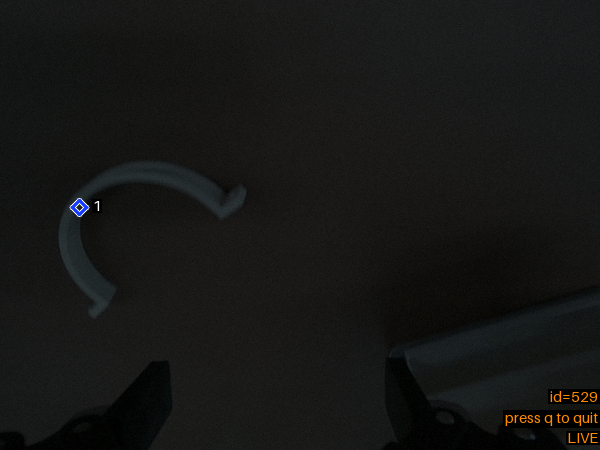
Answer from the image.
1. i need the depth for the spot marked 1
Approx. 304 mm.
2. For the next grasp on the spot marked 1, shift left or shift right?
Left.
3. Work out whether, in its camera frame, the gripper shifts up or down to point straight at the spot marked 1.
Up.
